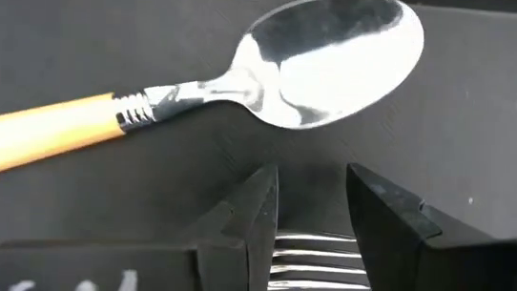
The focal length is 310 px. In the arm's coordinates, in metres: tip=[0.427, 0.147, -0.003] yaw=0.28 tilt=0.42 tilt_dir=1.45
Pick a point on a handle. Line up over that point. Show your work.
Handle: pixel (29, 135)
Where the gripper would land: (314, 171)
Gap right in the image ~ -0.089 m
Gap up in the image ~ 0.013 m
Image right, in the arm's axes = (cos(yaw), sin(yaw)) = (cos(0.28), sin(0.28)) = (0.961, 0.276)
Image up, in the arm's axes = (-sin(yaw), cos(yaw)) = (-0.276, 0.961)
Move = gap right * image right + gap up * image up = -0.089 * (0.961, 0.276) + 0.013 * (-0.276, 0.961) = (-0.089, -0.012) m
Target = tip + move = (0.427, 0.147) + (-0.089, -0.012) = (0.338, 0.135) m
Distance to move = sqrt((-0.089)**2 + (-0.012)**2) = 0.090 m
Already lined up (within 0.02 m)? 0.090 >= 0.02, so no
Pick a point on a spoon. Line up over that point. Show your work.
Spoon: pixel (328, 51)
Where the gripper would land: (314, 171)
Gap right in the image ~ 0.004 m
Gap up in the image ~ 0.044 m
Image right, in the arm's axes = (cos(yaw), sin(yaw)) = (cos(0.28), sin(0.28)) = (0.961, 0.276)
Image up, in the arm's axes = (-sin(yaw), cos(yaw)) = (-0.276, 0.961)
Move = gap right * image right + gap up * image up = 0.004 * (0.961, 0.276) + 0.044 * (-0.276, 0.961) = (-0.008, 0.043) m
Target = tip + move = (0.427, 0.147) + (-0.008, 0.043) = (0.419, 0.190) m
Distance to move = sqrt((-0.008)**2 + 0.043**2) = 0.044 m
Already lined up (within 0.02 m)? 0.044 >= 0.02, so no
